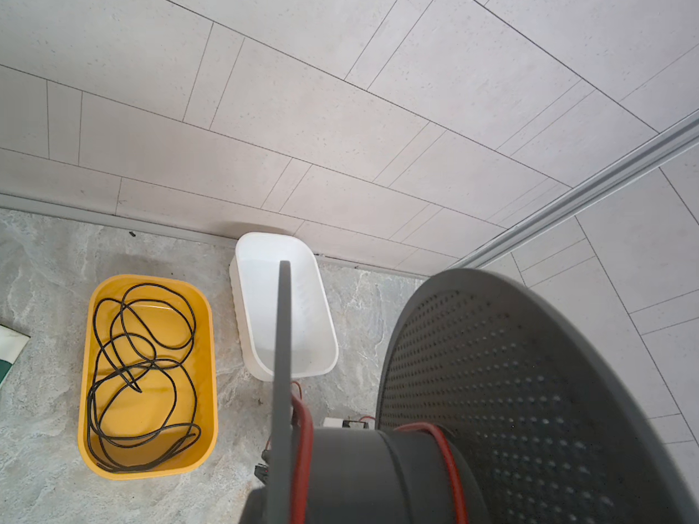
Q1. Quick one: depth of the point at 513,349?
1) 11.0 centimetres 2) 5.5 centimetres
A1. 1)

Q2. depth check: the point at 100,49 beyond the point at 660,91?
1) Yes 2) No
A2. 2)

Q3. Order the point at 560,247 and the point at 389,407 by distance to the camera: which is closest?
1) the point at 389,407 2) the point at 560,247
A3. 1)

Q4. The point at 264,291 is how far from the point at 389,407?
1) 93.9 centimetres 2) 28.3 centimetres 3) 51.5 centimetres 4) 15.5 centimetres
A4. 3)

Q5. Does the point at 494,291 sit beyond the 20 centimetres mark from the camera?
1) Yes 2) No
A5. 2)

